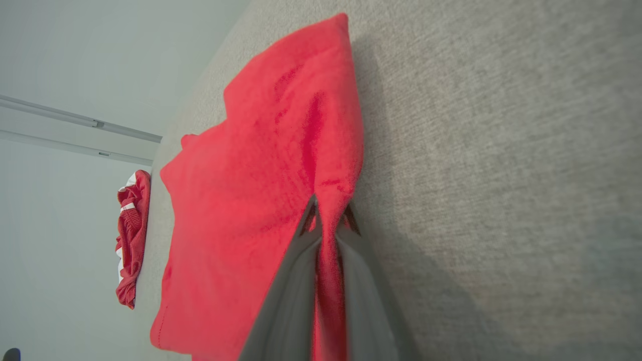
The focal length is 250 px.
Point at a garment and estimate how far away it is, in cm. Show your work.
Position in the image: (134, 192)
Edges: (123, 304), (135, 172)
Size in pixels = √((135 − 123)² + (304 − 172)²) = 133 px
Physical size ≈ 28.3 cm
Distance from the camera = focal length × physical size ÷ size in pixels = 250 × 28.3 ÷ 133 = 53.2 cm
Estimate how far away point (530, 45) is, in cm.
7.8
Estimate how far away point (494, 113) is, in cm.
8.3
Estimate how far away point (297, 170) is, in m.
0.113
